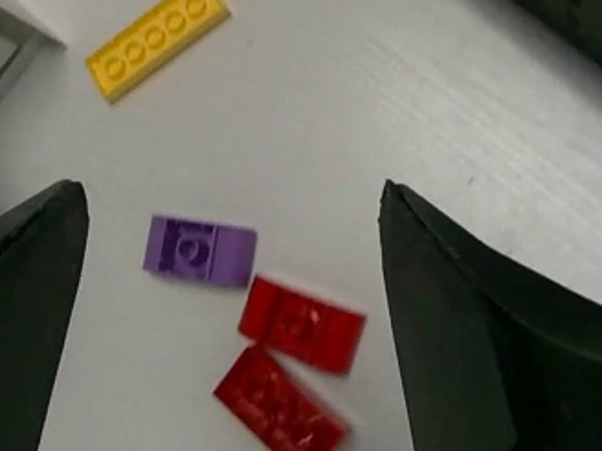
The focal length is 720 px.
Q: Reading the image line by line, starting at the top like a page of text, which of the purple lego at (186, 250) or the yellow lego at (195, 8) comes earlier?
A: the yellow lego
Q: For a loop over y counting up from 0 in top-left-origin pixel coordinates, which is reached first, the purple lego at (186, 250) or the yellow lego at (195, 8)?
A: the yellow lego
